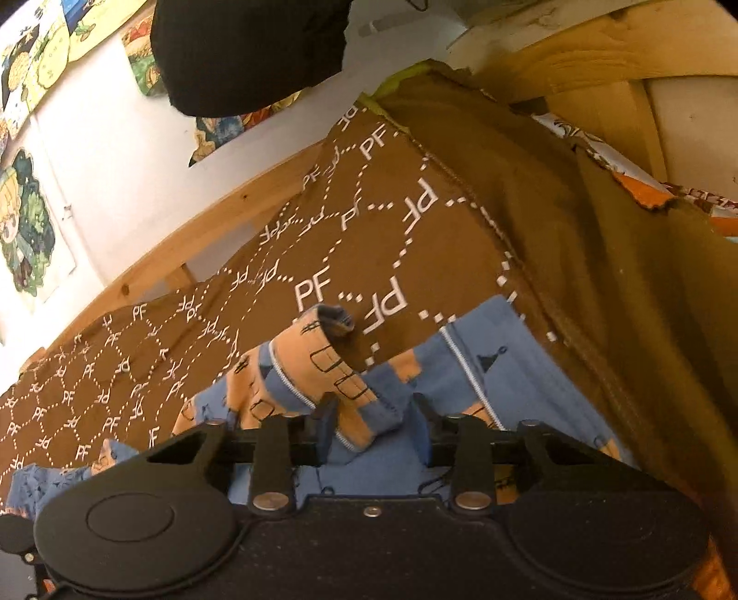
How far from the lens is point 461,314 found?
17.3cm

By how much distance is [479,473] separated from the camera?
0.216ft

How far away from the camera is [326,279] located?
0.825 ft

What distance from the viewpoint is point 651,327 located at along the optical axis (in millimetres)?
85

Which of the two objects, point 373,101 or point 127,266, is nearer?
point 373,101

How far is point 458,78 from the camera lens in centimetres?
28.5

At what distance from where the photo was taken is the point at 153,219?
1.690 ft

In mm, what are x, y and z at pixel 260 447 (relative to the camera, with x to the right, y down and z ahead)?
(-28, 31, 77)

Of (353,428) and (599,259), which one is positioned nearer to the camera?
(599,259)

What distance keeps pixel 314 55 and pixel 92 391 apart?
0.569 m

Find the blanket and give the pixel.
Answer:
[369,240]

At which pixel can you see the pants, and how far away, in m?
[488,393], 0.133 m

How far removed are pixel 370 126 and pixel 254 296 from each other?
196 millimetres

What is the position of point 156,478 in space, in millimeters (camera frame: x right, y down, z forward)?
(-45, 33, 56)

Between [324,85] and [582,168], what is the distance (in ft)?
1.539

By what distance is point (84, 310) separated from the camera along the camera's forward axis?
0.503 m

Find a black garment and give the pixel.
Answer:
(249, 50)

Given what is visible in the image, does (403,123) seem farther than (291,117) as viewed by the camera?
No

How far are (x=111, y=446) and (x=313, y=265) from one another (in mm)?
302

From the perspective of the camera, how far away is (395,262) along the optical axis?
214 millimetres
